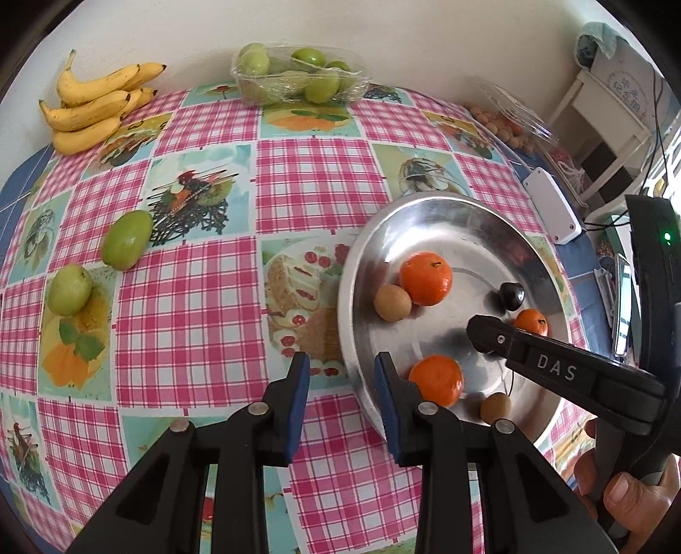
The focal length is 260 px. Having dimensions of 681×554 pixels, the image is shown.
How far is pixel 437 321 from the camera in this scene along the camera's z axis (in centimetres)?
19.7

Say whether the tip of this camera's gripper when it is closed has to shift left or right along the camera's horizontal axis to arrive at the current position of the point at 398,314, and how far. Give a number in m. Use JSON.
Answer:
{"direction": "right", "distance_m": 0.041}

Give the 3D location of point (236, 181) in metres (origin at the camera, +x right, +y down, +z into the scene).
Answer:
(-0.095, -0.102, 0.213)

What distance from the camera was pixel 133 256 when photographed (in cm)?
15.4

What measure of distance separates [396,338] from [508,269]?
0.151 metres

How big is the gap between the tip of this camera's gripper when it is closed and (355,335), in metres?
0.026

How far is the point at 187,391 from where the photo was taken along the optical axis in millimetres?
145

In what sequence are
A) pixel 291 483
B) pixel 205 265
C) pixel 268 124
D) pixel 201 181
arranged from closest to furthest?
pixel 291 483
pixel 205 265
pixel 201 181
pixel 268 124

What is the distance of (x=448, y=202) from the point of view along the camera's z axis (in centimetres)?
20.9

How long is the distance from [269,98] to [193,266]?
233mm

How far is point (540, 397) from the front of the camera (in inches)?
6.86

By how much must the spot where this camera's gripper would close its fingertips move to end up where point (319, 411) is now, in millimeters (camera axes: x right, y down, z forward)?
(-13, 42, 27)

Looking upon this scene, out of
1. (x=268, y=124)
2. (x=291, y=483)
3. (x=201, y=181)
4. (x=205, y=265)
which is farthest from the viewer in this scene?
(x=268, y=124)

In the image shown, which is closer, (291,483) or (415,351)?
(291,483)

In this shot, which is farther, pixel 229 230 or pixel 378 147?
pixel 378 147

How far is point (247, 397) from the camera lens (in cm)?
15.2

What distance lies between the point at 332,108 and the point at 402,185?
156 millimetres

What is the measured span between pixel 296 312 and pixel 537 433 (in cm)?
22.1

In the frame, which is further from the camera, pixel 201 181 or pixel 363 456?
pixel 201 181

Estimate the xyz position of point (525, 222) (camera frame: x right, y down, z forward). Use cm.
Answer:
(25.1, -9.5, 27.7)

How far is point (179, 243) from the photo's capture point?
0.595 ft

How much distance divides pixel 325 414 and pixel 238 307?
9.4 cm

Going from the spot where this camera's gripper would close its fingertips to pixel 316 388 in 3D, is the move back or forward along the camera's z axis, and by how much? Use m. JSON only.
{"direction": "forward", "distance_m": 0.032}

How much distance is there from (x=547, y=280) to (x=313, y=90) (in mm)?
352

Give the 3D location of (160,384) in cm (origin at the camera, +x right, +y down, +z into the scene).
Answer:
(-12.3, 6.3, 14.1)

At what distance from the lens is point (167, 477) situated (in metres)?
0.044

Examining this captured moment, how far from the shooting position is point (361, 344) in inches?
6.47
